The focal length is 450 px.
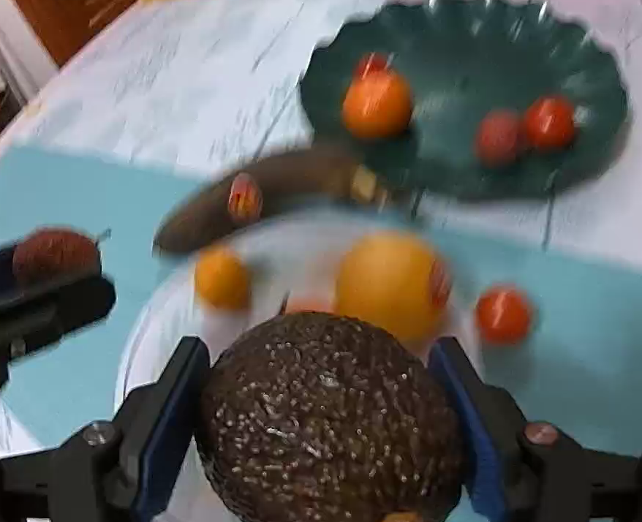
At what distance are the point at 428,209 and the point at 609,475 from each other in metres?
0.204

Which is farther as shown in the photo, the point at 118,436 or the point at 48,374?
the point at 48,374

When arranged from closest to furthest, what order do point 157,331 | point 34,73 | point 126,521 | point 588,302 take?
point 126,521, point 588,302, point 157,331, point 34,73

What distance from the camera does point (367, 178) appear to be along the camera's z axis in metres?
0.228

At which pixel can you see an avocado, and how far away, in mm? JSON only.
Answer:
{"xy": [328, 430], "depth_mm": 84}

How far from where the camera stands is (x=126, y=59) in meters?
0.494

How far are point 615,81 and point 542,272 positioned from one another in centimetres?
15.8

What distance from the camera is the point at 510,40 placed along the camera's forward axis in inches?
12.32

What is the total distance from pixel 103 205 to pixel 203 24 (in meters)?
0.289

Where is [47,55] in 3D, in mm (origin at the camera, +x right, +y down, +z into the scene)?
(-898, -654, 1143)

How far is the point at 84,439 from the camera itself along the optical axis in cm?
7.5

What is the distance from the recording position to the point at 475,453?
0.085 metres

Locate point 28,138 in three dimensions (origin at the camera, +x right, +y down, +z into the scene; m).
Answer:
(-0.373, -0.149, 0.464)

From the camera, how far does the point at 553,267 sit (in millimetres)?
218

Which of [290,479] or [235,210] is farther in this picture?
[235,210]

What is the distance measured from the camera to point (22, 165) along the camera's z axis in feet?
1.410

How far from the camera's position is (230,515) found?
192 millimetres

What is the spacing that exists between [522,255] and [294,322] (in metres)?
0.168
